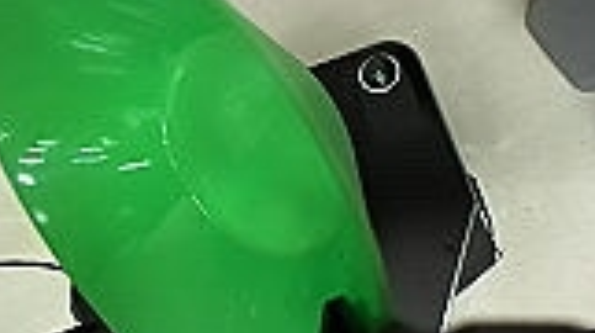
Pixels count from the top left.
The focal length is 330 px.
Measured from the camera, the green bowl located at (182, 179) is 20.0 centimetres away.
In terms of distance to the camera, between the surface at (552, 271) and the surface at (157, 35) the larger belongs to the surface at (552, 271).
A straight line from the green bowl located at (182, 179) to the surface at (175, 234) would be 3.3 centimetres long.
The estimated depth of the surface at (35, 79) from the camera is 17.7 centimetres.
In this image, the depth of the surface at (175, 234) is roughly 19.7 centimetres.
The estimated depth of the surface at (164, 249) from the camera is 19.4 centimetres.
